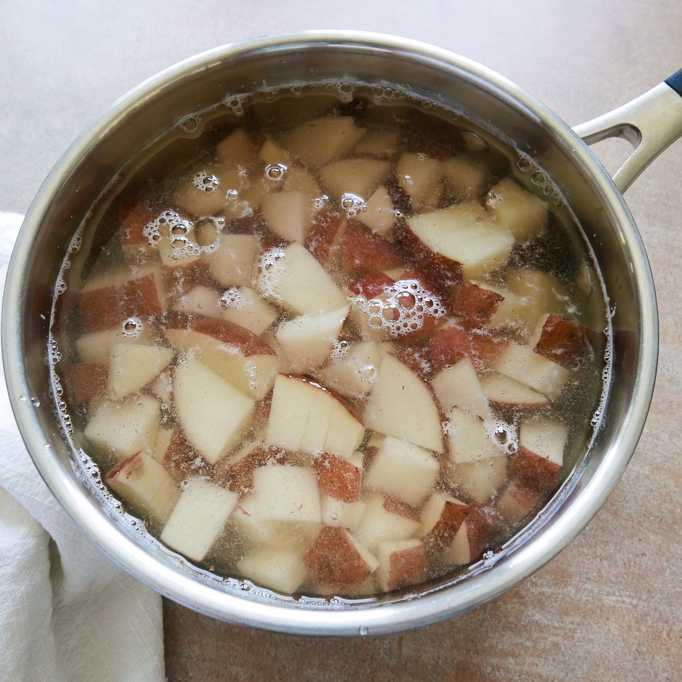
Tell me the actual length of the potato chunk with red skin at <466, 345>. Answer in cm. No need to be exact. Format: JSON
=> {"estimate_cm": 3}
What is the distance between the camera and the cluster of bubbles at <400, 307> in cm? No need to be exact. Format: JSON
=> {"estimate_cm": 34}
